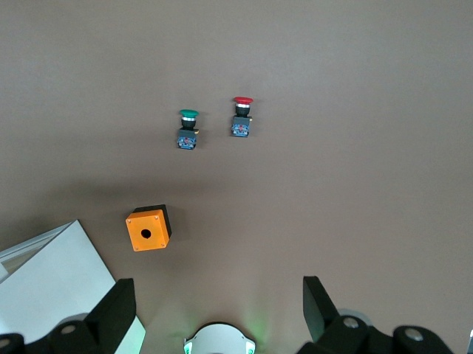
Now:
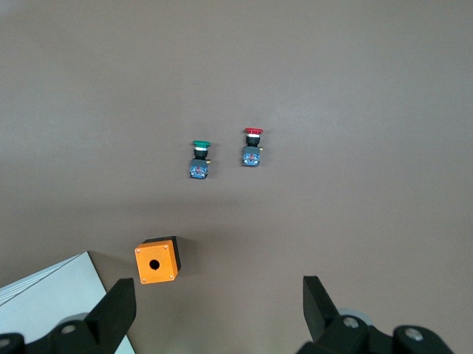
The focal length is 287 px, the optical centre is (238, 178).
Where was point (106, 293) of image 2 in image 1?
[100, 257]
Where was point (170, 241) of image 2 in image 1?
[160, 211]
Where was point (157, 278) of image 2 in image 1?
[149, 246]
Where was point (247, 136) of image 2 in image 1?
[237, 105]
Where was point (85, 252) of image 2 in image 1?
[76, 221]
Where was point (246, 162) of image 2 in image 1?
[235, 133]
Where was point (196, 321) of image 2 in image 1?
[188, 280]
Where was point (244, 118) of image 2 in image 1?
[233, 85]
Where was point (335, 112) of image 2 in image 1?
[329, 81]
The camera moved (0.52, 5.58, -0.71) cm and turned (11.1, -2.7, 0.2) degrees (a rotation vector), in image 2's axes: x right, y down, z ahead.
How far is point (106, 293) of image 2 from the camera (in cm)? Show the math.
Match in image 1: (100, 257)
Lens distortion: small
Corrected for the turn = (100, 257) rotated by (-11.1, 2.7, -0.2) degrees = (107, 319)
Parallax in y = 319 - 293 = 26 px
Pixels from centre = 319 - 178 = 141 px
Depth = (focal length * move down - pixels from centre * move ahead) / parallax = (287 * 5.58 - 141 * (-0.71)) / 26 = (1601.46 - (-100.11)) / 26 = 1701.57 / 26 = 65.4 cm
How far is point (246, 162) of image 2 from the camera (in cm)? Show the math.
Match in image 1: (235, 133)
Lens distortion: small
Corrected for the turn = (235, 133) rotated by (-11.1, 2.7, -0.2) degrees = (248, 189)
Parallax in y = 189 - 162 = 27 px
Pixels from centre = 189 - 178 = 11 px
Depth = (focal length * move down - pixels from centre * move ahead) / parallax = (287 * 5.58 - 11 * (-0.71)) / 27 = (1601.46 - (-7.81)) / 27 = 1609.27 / 27 = 59.6 cm
